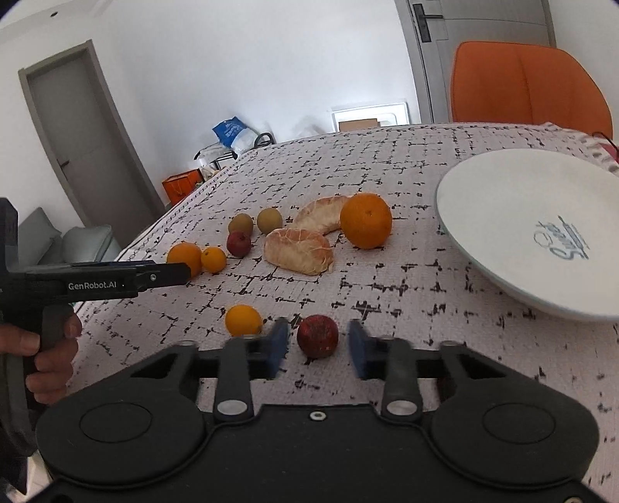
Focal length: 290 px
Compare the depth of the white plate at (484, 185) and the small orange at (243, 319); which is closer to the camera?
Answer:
The small orange is in front.
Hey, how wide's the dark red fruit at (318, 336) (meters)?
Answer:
Approximately 0.023m.
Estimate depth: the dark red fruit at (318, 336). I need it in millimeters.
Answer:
Looks like 154mm.
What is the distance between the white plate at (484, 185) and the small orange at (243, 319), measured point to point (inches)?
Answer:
Just about 8.5in.
